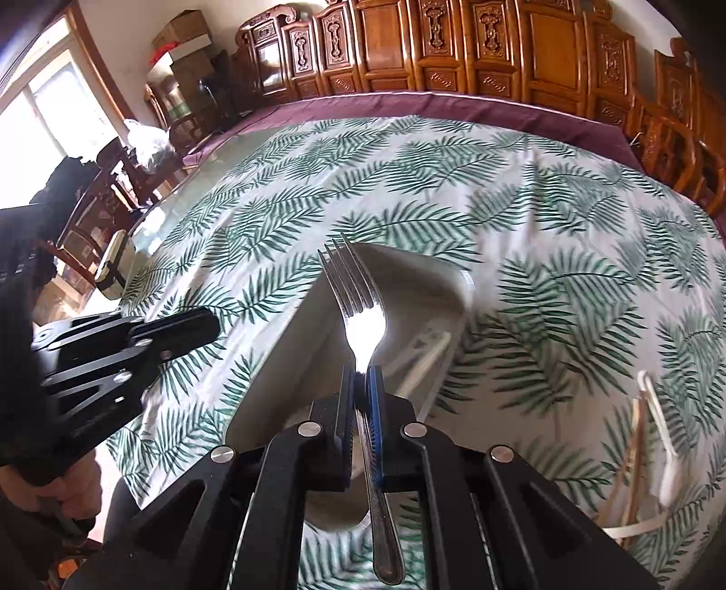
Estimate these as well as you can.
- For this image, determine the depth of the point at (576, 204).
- 10.7 inches
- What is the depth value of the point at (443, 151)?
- 15.2 inches
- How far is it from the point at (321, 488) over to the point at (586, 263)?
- 12.6 inches
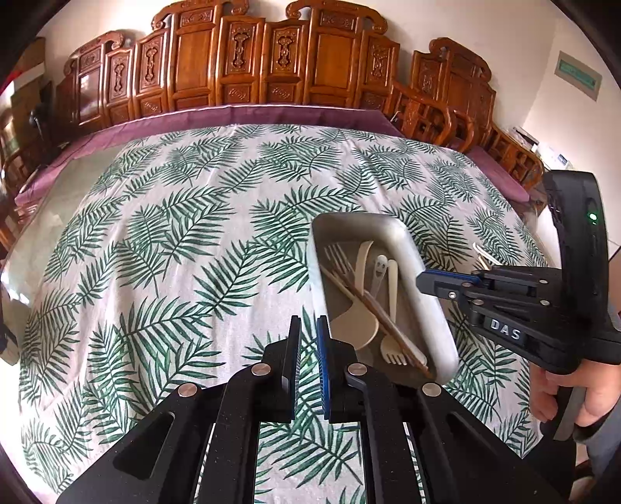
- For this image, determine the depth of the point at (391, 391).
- 2.6 inches
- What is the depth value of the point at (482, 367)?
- 9.1 inches
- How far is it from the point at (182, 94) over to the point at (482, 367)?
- 57.5 inches
